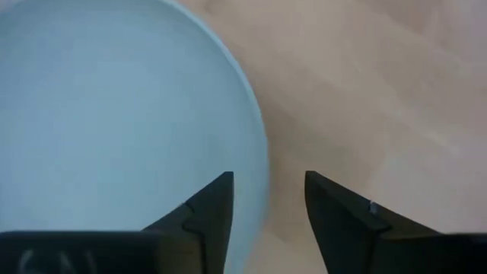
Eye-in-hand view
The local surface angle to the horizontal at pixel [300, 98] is 0°.
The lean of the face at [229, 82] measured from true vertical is 81°.
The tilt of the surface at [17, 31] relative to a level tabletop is 20°.
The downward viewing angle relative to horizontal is 83°.
